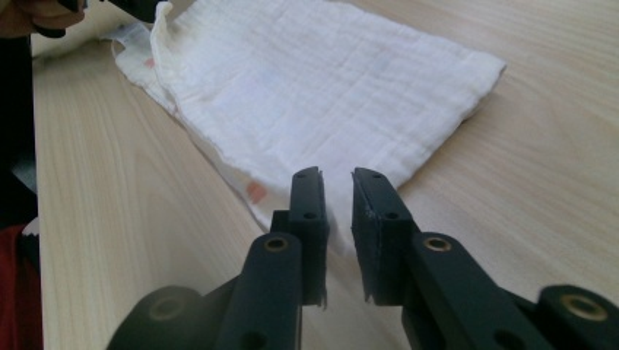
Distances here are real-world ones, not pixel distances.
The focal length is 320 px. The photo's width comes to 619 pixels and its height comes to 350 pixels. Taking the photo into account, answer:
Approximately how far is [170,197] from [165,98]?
94 millimetres

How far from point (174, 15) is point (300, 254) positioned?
326 millimetres

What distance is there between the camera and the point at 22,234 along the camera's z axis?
0.285m

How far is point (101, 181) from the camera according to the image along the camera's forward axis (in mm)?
204

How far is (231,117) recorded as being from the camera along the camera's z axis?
195 millimetres

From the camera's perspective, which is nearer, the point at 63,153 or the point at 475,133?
the point at 475,133

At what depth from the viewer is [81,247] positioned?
0.576ft

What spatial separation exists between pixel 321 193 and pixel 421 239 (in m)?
0.029

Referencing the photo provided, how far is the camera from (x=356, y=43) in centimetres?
18.4

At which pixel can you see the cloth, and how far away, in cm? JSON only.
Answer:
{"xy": [329, 80], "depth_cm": 18.3}

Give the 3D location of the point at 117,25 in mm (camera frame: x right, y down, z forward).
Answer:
(-217, -169, 357)

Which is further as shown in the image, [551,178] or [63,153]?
[63,153]

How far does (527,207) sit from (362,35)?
124mm

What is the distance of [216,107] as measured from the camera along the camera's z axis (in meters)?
0.204

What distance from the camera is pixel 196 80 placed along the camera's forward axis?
0.226m

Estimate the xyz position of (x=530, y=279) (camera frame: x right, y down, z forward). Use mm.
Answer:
(78, 37, 110)

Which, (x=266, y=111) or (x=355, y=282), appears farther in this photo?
(x=266, y=111)

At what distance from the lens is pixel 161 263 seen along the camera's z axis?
15.4 cm
